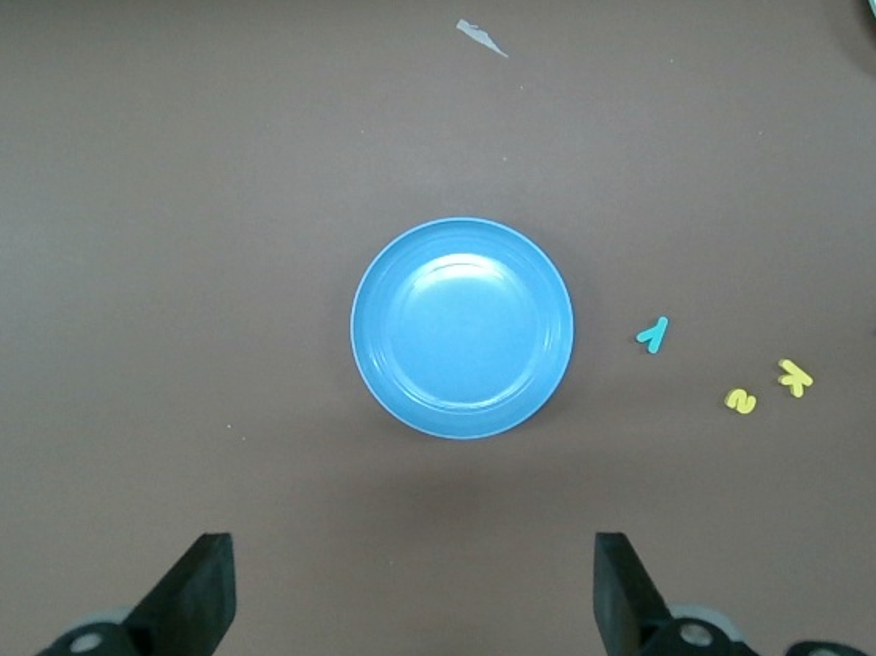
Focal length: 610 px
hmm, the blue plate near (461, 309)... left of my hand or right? right
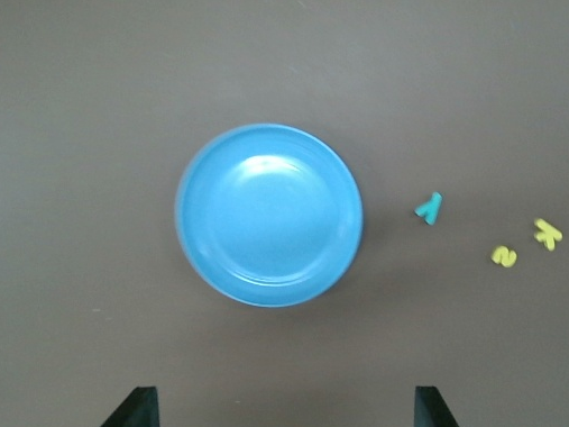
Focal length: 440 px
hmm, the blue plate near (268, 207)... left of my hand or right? left
